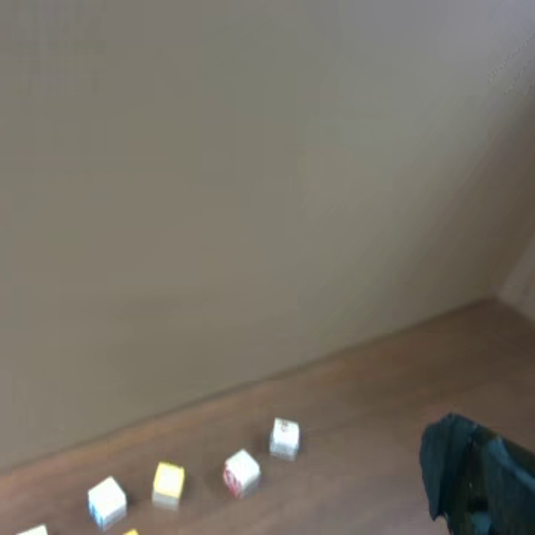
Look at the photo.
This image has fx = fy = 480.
width of the white cube at (x=242, y=473) in scene (centimetres) = 4.3
camera range to the white cube at (x=242, y=473) (centimetres) = 54.7
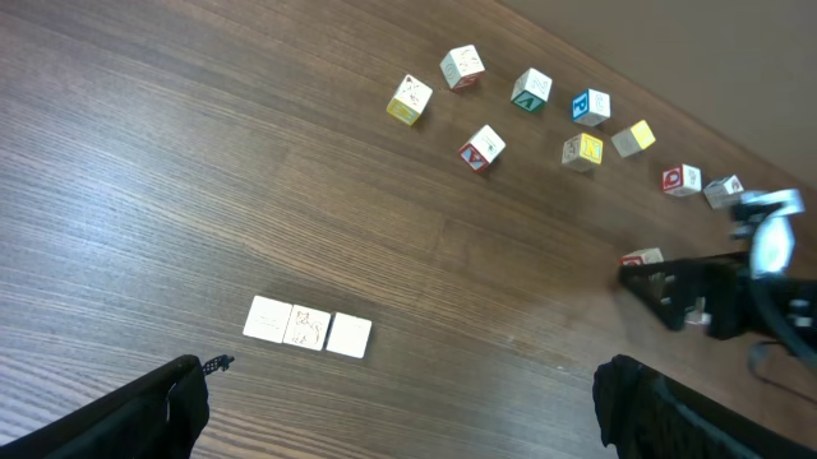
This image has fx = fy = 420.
camera range to the white cube at (x=461, y=64) (centimetres) = 41.8
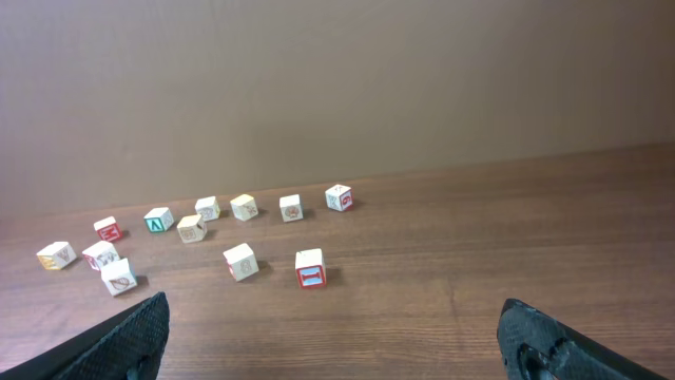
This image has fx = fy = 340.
camera range to the red-marked cube at (x=107, y=227) (centimetres) = 55.5
